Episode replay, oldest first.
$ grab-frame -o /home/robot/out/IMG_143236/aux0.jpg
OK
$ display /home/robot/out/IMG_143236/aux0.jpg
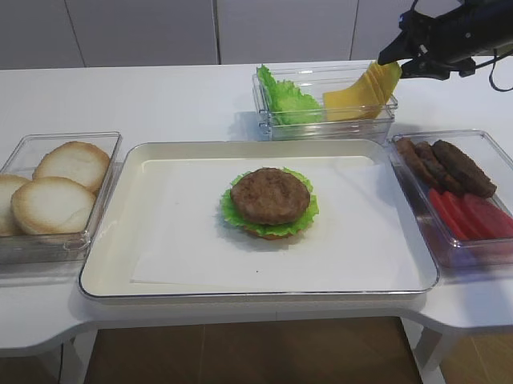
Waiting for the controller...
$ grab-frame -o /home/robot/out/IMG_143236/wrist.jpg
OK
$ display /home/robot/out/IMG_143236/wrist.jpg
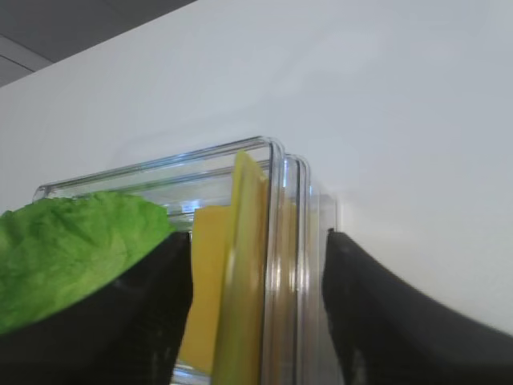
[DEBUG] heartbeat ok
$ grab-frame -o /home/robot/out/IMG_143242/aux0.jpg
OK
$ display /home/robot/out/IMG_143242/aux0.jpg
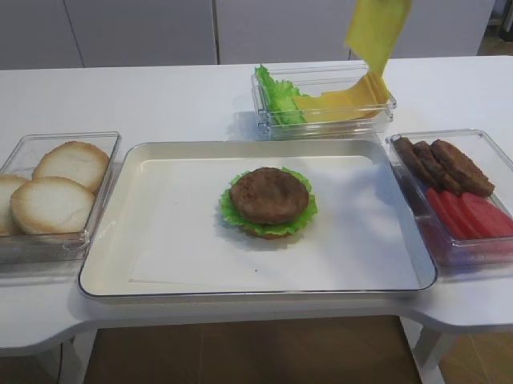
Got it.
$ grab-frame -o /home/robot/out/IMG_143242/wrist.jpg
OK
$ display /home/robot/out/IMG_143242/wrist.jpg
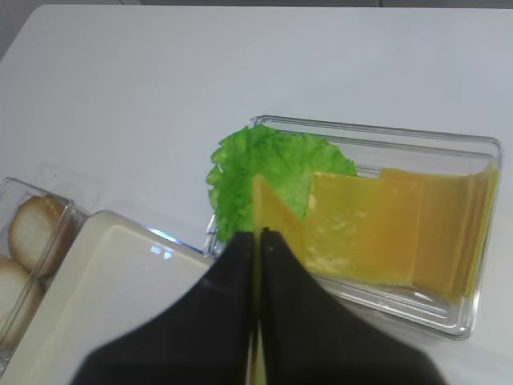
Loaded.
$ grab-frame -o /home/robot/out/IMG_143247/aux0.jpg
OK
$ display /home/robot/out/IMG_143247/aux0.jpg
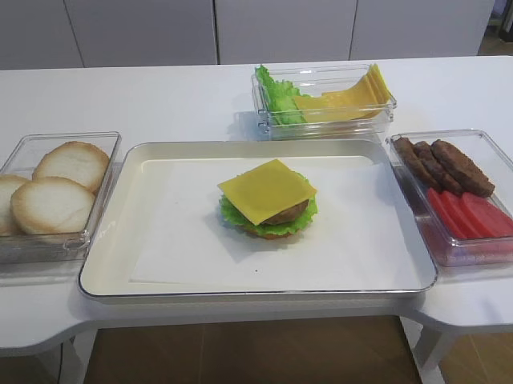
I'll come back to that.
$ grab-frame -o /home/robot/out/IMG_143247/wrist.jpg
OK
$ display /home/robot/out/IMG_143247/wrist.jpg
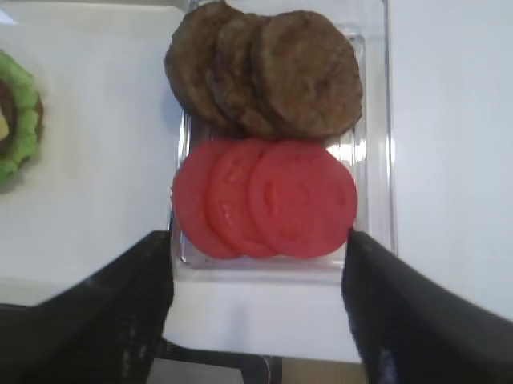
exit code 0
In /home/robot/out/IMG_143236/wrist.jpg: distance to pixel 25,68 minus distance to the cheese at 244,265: 110.1 centimeters.
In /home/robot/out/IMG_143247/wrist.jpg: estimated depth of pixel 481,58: 29.8 centimeters.
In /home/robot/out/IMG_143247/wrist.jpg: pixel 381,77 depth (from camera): 29.8 centimeters.
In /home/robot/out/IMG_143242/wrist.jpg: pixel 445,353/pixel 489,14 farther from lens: Pixel 489,14.
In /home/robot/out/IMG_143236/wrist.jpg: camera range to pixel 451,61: 20.8 centimeters.
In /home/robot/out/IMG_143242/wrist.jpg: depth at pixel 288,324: 6.7 centimeters.
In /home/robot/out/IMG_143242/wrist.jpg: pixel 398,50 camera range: 40.9 centimeters.
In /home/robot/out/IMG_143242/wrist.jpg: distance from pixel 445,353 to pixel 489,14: 31.5 centimeters.
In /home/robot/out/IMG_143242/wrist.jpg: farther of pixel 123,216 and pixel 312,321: Pixel 123,216.
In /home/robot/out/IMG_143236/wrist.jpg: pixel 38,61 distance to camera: 126.1 centimeters.
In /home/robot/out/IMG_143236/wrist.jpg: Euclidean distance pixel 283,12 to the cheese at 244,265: 21.9 centimeters.
